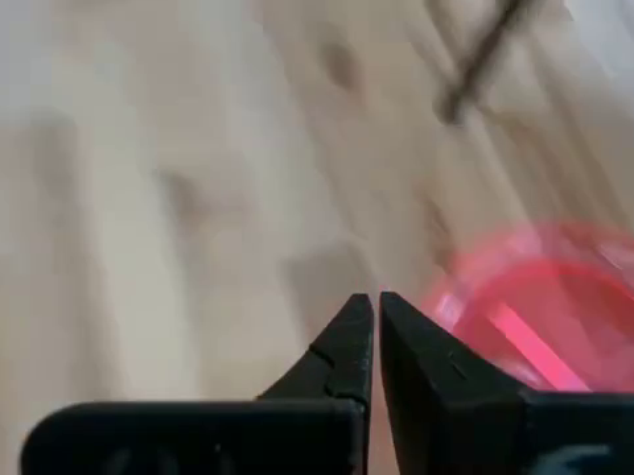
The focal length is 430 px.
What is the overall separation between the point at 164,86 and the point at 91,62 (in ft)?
0.148

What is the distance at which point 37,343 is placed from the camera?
20.4 cm

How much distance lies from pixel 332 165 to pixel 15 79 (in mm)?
184

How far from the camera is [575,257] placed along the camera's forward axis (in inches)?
8.58

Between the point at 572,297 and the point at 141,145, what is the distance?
0.239 metres

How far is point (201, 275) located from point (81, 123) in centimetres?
11.0

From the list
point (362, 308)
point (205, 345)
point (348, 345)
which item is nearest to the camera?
point (348, 345)

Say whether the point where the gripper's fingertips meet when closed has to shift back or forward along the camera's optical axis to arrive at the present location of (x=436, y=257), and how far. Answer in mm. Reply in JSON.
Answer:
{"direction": "forward", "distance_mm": 109}

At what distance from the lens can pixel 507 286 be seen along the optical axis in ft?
0.700

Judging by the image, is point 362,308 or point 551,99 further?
point 551,99

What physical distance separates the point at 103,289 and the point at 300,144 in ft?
0.404

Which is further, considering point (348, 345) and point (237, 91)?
point (237, 91)

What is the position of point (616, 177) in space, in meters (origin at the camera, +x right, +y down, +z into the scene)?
(0.167, -0.033, 0.231)

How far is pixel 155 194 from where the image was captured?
0.741ft

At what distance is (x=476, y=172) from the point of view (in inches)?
9.10

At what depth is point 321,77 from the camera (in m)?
0.249

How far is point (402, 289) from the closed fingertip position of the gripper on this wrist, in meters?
0.108

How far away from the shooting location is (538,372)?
202 millimetres

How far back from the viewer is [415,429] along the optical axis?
0.071 meters

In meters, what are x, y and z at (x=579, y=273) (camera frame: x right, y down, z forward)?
(0.136, 0.019, 0.216)

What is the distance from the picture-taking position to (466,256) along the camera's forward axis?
0.714 feet

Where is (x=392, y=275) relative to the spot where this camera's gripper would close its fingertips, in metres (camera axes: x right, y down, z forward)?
(0.023, 0.000, 0.106)

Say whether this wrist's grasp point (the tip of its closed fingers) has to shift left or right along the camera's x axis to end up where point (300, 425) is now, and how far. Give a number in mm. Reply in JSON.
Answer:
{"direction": "left", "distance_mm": 17}

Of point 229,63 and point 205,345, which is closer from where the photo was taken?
point 205,345

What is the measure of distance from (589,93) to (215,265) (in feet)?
0.773

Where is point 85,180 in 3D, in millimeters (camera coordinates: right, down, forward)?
(-120, -30, 228)

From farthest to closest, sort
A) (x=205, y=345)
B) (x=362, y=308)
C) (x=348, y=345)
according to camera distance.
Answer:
(x=205, y=345) > (x=362, y=308) > (x=348, y=345)
